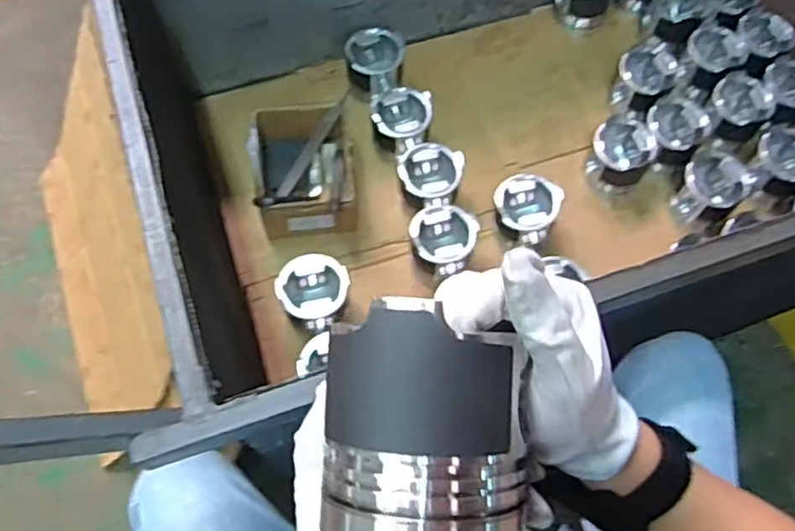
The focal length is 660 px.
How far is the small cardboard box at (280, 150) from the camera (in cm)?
108.0
